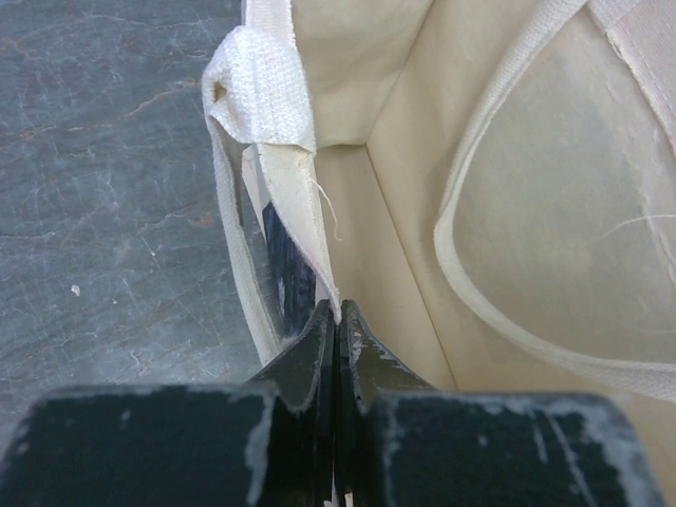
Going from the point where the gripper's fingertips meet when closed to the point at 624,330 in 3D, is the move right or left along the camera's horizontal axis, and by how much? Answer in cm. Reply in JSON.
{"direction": "right", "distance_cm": 15.2}

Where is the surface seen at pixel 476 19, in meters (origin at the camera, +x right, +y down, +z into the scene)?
(0.079, -0.139, 0.243)

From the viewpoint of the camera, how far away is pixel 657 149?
0.628 ft

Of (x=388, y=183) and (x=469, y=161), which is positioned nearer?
(x=469, y=161)

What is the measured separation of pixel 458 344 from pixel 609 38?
253mm

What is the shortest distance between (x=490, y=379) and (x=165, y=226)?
0.32 m

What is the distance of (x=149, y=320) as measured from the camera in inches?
14.56

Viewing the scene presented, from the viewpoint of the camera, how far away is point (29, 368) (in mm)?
344

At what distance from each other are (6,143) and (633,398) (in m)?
0.53

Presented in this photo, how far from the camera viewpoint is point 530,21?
0.710ft

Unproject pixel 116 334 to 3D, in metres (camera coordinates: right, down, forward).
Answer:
(-0.202, 0.072, 0.362)

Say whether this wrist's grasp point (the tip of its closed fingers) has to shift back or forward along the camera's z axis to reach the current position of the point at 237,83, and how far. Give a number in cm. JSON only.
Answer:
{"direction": "back", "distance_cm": 2.3}

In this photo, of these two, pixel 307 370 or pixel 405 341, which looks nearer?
pixel 307 370

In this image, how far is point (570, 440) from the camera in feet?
0.10

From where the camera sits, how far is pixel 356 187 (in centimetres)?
40.9

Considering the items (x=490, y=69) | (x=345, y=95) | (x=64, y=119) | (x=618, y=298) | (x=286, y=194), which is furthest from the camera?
(x=64, y=119)

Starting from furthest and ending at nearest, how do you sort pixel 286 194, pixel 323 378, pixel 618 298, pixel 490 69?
pixel 490 69 > pixel 618 298 > pixel 286 194 > pixel 323 378

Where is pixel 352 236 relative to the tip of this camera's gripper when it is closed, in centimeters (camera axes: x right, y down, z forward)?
(1.0, -3.5, 25.2)

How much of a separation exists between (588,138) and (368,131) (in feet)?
0.69

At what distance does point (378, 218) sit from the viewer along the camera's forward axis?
41.0 cm

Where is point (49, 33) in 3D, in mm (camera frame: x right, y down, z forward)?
(-296, -220, 408)

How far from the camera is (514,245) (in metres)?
0.28

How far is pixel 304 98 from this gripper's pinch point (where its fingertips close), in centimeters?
7.2

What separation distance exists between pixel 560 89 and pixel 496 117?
0.142 feet

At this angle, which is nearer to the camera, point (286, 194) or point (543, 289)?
point (286, 194)

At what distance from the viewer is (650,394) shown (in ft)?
0.68

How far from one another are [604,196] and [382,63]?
17.9cm
